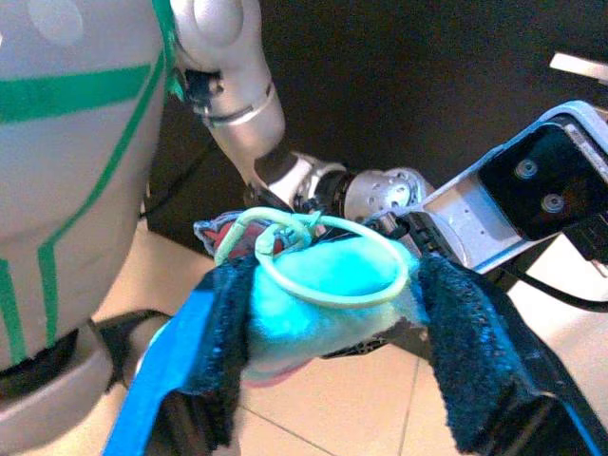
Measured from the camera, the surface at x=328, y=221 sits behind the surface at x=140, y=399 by 5.1 centimetres.
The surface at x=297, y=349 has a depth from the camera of 9.1 centimetres.
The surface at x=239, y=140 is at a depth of 31.2 centimetres.
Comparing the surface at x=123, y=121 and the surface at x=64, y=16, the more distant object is the surface at x=123, y=121.
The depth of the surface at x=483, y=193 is 16.4 centimetres.
